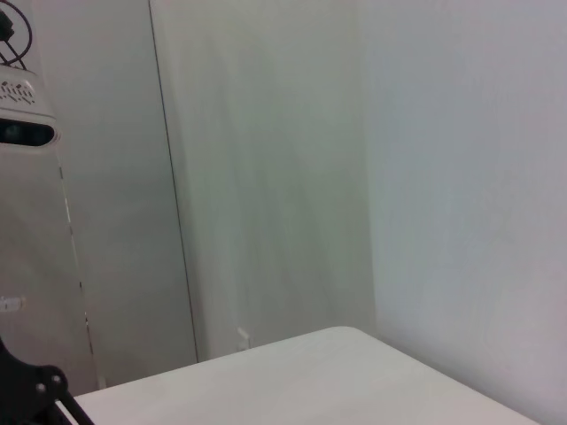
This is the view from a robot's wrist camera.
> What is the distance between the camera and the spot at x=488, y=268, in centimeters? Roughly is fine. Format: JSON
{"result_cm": 57}
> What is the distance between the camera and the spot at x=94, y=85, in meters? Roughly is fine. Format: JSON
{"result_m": 1.28}
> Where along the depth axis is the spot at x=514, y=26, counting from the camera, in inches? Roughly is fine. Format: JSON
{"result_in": 19}
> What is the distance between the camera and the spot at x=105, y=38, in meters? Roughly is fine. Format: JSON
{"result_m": 1.28}
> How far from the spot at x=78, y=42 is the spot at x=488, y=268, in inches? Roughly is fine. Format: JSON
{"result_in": 43}
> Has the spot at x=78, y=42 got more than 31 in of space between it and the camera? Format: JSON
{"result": true}
